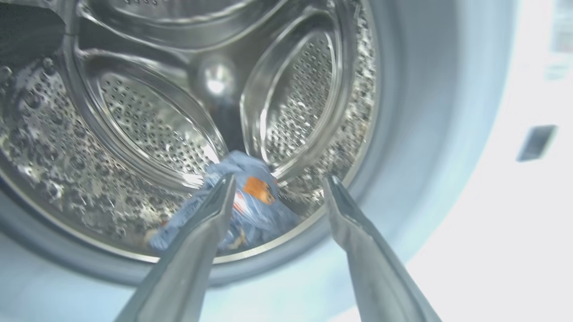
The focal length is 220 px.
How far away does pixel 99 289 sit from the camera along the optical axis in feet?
0.62

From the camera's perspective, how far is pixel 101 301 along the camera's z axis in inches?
7.17

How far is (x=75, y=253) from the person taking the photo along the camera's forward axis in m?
0.20

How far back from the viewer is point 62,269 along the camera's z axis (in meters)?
0.18

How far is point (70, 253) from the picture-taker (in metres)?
0.19

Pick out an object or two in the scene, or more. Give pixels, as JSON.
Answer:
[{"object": "steel drum", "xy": [147, 112]}, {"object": "clothes", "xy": [260, 205]}]

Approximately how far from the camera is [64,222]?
0.669 ft

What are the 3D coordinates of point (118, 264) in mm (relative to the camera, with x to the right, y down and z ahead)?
(-164, 109, 213)

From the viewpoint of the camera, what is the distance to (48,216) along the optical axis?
7.60 inches

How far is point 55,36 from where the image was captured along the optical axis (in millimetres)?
289
